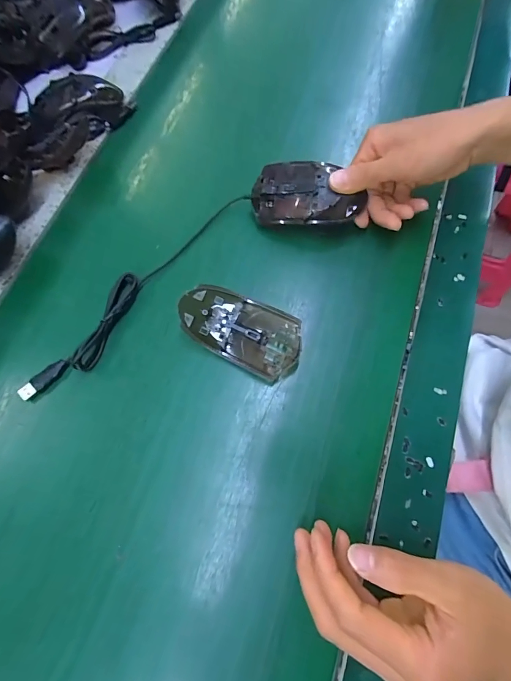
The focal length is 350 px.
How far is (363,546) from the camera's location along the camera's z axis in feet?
0.736

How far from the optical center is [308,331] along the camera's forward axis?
33.8cm

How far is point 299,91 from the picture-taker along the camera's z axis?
457 mm

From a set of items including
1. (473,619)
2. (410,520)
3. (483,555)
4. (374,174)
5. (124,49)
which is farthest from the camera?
(124,49)

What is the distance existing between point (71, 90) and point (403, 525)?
1.910 ft

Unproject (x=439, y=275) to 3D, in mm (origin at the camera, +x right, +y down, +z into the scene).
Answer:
(185, -66, 355)

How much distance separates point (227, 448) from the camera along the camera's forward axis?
11.88 inches

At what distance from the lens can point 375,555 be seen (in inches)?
8.60

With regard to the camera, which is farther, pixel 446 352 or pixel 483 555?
pixel 483 555

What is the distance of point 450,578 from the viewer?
209 mm

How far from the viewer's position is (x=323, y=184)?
1.104 feet

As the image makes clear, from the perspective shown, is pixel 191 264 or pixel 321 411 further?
pixel 191 264

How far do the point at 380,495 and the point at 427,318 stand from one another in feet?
0.555

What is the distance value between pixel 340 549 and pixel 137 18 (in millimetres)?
731

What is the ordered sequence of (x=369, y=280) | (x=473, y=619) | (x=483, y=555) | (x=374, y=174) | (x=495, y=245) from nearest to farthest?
(x=473, y=619), (x=374, y=174), (x=369, y=280), (x=483, y=555), (x=495, y=245)

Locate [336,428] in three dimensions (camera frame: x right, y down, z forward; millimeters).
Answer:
(69, 76, 303)

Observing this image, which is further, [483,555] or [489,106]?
[483,555]

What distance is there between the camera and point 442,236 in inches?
14.61

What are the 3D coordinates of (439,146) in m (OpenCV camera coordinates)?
(0.158, -0.167, 0.303)

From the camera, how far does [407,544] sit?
0.272 m

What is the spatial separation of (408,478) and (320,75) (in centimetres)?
49.2

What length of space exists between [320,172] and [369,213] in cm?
6.7

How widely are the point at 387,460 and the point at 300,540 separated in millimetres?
105
